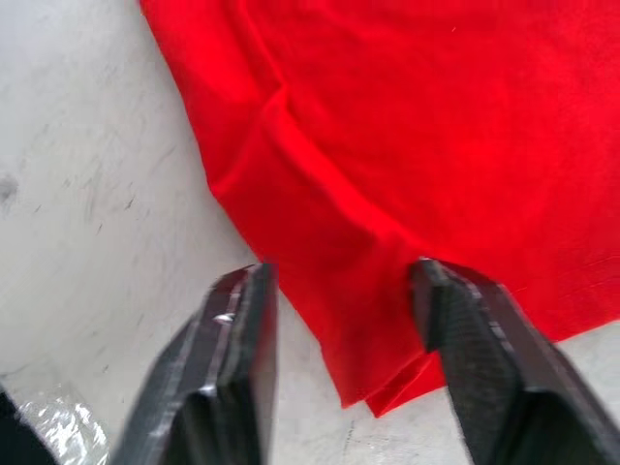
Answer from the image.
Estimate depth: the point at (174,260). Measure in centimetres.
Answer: 13.3 cm.
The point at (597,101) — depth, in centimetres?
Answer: 10.9 cm.
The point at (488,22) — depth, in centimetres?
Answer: 11.3 cm.
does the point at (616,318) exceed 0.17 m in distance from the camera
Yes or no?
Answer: No.
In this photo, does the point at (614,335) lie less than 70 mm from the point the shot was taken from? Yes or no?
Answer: No.
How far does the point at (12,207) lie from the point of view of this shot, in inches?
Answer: 5.6 in.
